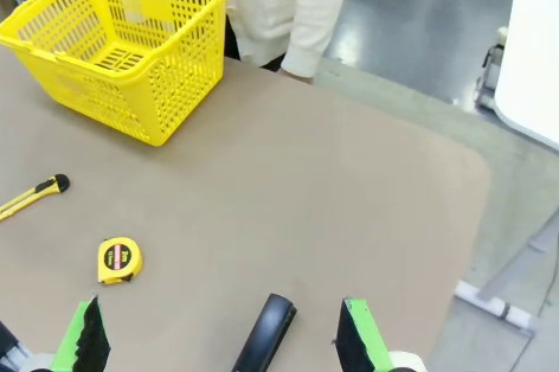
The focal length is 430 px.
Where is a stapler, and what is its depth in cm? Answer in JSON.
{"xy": [263, 341], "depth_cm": 43.4}
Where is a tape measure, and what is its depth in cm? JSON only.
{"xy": [119, 258], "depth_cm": 54.8}
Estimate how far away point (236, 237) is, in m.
0.565
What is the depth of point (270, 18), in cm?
75.9
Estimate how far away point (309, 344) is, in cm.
46.9
